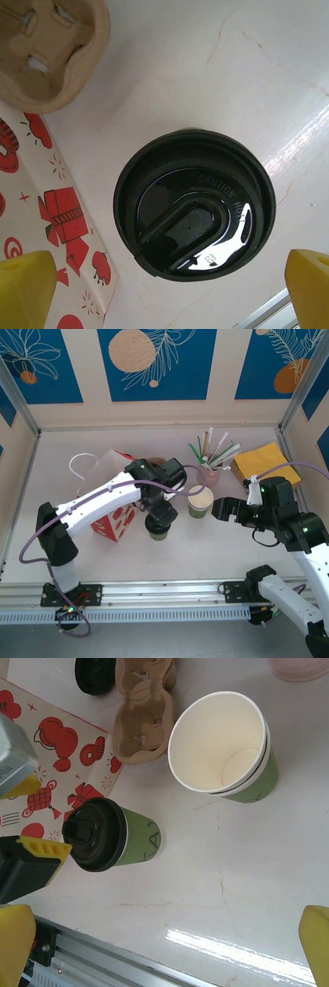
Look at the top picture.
Measured along the approach axis, the fingertips are short of the takeout coffee at (194, 201) by 4.2 cm.
To reach the takeout coffee at (194, 201), the hand has to go right.
